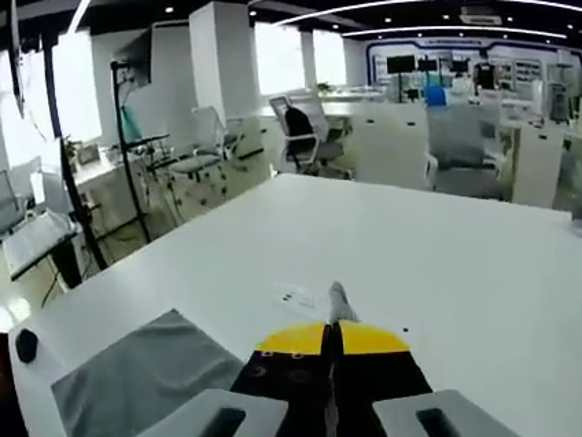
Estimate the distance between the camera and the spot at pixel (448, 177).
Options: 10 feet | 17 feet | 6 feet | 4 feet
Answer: 6 feet
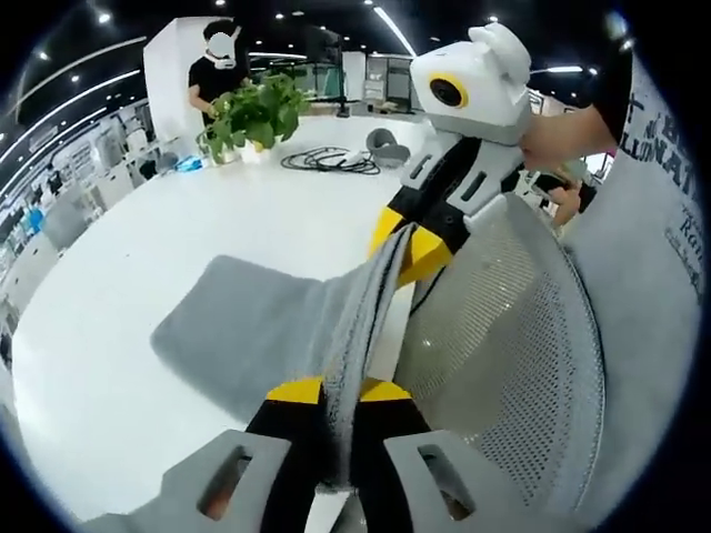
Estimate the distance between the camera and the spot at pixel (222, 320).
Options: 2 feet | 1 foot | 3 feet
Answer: 1 foot
